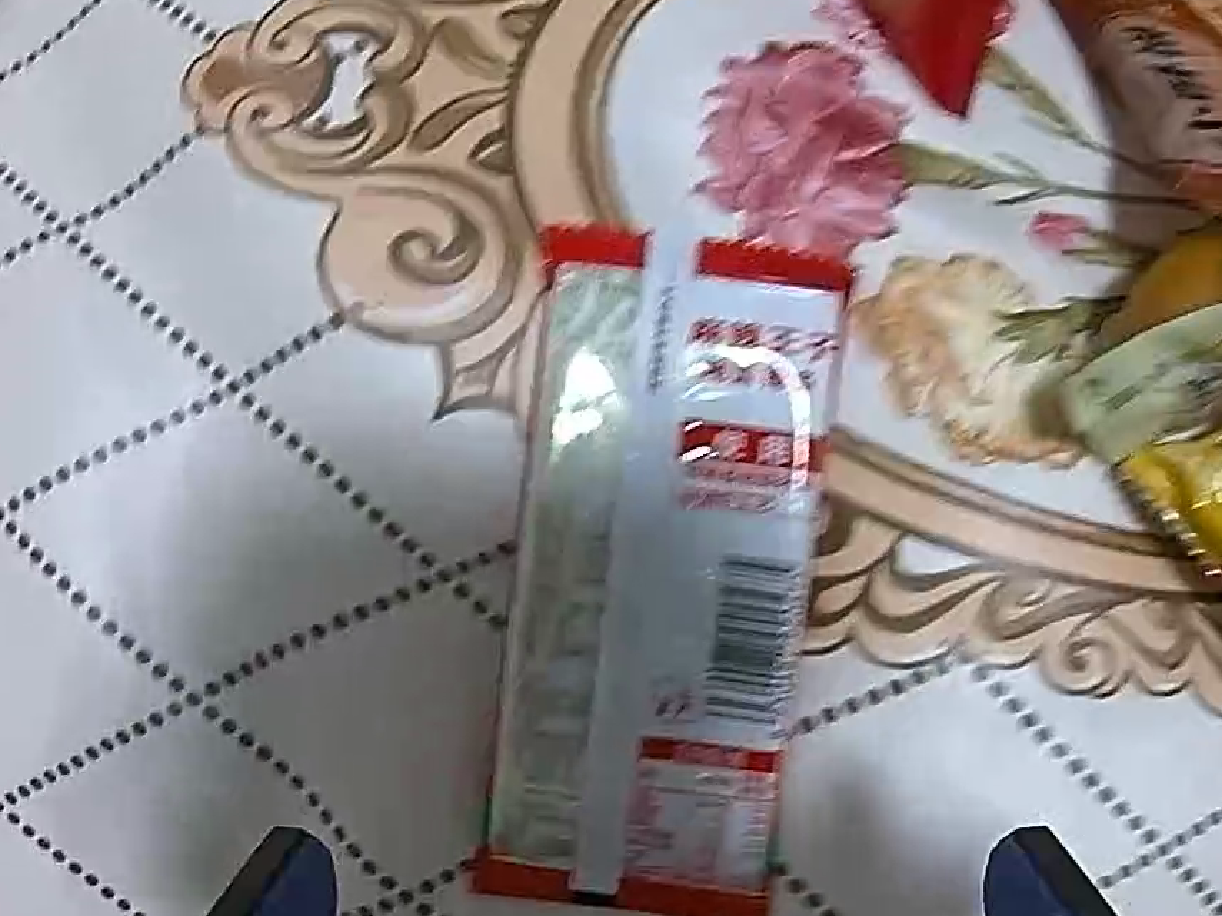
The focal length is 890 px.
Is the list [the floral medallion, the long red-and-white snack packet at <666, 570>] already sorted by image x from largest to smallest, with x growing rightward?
no

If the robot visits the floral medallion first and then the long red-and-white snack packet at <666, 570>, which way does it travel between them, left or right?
right

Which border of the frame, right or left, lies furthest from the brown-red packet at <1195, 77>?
left

